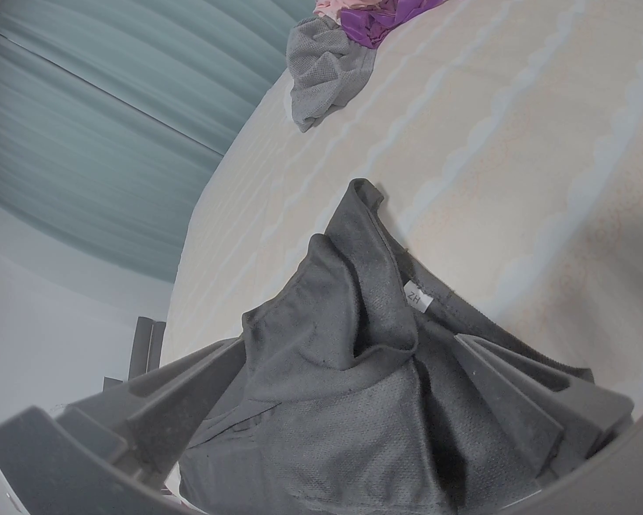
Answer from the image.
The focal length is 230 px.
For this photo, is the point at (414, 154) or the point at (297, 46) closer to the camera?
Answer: the point at (414, 154)
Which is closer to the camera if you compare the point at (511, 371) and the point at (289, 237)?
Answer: the point at (511, 371)
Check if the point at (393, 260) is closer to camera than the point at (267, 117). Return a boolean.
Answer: true
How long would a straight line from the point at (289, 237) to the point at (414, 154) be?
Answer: 6.4 inches
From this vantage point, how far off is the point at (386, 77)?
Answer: 8.6 inches
